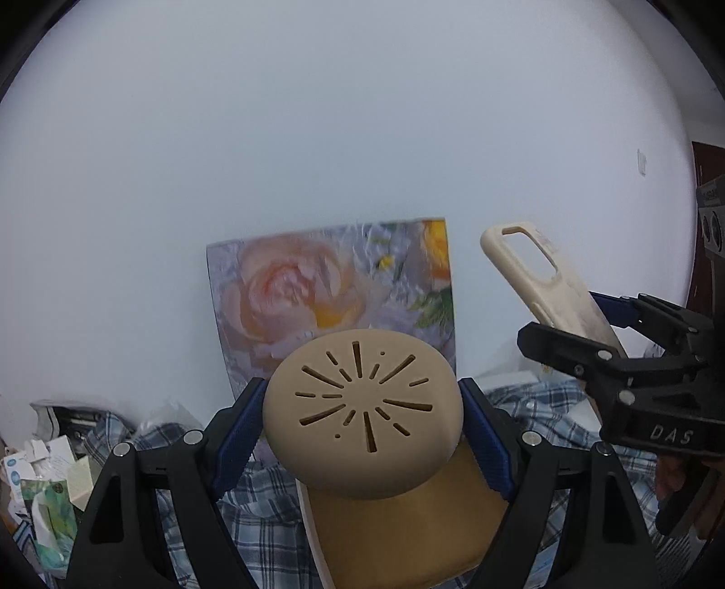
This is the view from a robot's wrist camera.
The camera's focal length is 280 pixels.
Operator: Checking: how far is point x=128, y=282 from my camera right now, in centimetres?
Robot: 27.0 cm
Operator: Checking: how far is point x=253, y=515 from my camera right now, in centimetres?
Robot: 24.1 cm
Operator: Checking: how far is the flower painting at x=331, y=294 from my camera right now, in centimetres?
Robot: 32.1 cm
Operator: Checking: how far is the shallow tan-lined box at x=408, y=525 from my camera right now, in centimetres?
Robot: 23.8 cm
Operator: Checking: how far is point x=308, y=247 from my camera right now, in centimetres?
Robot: 30.9 cm
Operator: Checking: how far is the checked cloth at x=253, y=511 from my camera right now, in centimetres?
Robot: 23.9 cm
